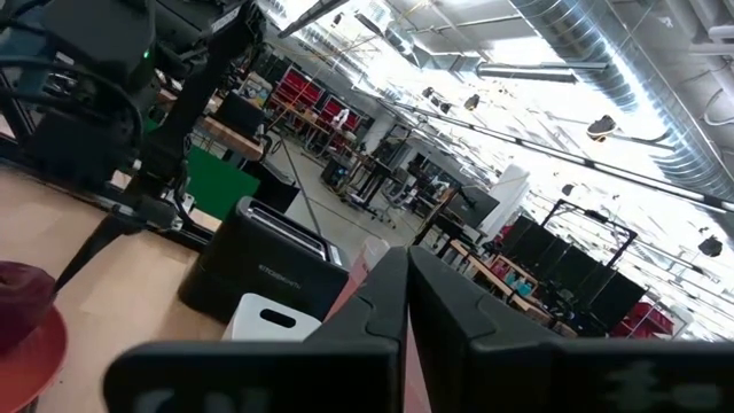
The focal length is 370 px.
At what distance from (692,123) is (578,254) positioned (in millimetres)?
1392

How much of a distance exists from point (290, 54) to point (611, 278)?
4506mm

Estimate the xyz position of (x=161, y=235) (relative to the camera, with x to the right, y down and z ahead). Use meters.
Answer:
(-0.372, 0.060, 0.679)

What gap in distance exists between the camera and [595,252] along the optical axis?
3476mm

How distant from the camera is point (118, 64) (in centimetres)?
26.3

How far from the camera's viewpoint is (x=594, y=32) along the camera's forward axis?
7.875 feet

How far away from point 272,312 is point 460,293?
0.52m

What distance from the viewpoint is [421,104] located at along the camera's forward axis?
5.08m

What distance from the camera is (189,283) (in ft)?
1.83

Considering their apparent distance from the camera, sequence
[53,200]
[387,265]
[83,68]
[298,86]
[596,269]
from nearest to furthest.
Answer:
[387,265] → [83,68] → [53,200] → [596,269] → [298,86]

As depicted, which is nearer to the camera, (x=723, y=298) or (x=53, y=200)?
(x=53, y=200)

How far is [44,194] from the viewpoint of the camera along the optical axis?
1.922 ft

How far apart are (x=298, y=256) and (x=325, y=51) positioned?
4.90 metres

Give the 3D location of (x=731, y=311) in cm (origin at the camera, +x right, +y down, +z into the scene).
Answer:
(360.8, 107.1, 365.2)

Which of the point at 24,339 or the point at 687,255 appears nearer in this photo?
the point at 24,339

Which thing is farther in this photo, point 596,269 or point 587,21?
point 596,269

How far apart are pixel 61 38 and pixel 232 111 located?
174.9 cm

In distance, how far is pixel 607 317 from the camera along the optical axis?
3454 mm

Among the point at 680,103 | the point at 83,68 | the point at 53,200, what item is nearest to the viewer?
the point at 83,68

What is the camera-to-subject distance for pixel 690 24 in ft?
6.92

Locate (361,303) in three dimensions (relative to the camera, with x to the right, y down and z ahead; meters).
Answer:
(-0.001, 0.019, 0.071)

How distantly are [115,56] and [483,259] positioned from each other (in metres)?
3.40

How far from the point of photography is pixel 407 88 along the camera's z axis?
5.09 meters
